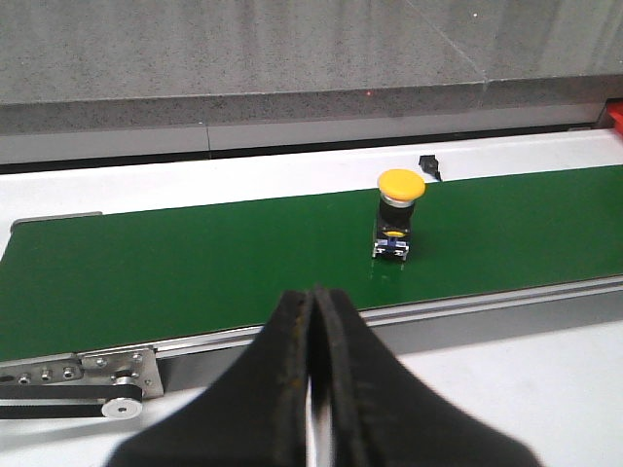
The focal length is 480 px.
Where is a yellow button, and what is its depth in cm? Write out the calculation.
Pixel: (399, 184)
Opposite edges: (378, 185), (424, 185)
Apparent size = 424 - 378 = 46 px
Real size ~ 3.6 cm
Distance = focal length * real size / apparent size = 480 * 3.6 / 46 = 37.6 cm
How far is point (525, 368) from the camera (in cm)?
42.0
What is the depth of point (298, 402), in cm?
7.1
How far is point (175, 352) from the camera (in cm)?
35.6
